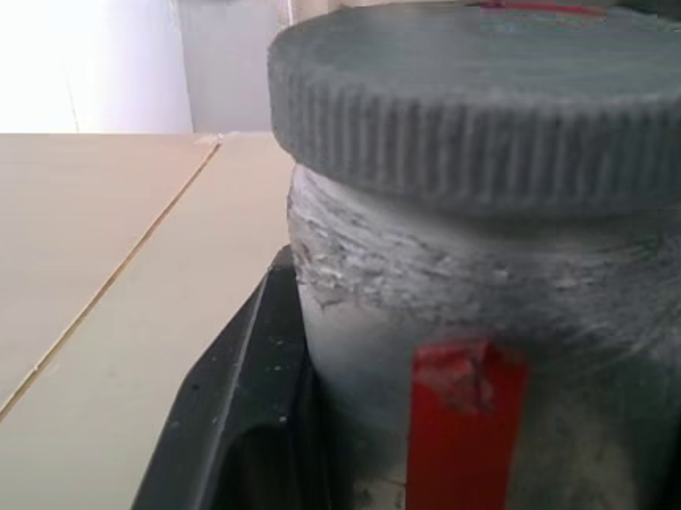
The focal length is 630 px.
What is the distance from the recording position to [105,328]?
0.38 meters

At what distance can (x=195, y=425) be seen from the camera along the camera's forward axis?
61mm

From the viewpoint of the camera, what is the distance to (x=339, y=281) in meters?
0.06

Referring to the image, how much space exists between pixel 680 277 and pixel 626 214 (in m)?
0.01

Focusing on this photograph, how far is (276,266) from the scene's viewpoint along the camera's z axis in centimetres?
8.0

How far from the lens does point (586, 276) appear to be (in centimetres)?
5.3

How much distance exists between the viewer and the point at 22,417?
317 millimetres

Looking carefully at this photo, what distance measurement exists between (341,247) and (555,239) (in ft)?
0.06

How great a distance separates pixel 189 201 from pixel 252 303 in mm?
480

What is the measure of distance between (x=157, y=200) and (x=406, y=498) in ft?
1.69

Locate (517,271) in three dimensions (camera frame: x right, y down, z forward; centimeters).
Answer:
(1.5, 0.1, 5.3)

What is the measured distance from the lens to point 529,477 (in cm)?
6.0

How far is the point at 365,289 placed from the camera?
2.28 inches

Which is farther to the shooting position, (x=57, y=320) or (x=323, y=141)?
(x=57, y=320)

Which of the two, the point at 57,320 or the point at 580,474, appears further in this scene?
the point at 57,320

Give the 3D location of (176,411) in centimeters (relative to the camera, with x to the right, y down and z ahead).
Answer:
(-1.6, 1.5, 6.4)

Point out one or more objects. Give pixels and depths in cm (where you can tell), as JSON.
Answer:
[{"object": "jar", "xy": [498, 289], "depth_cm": 5.4}, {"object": "grey ribbed lid", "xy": [515, 105]}]
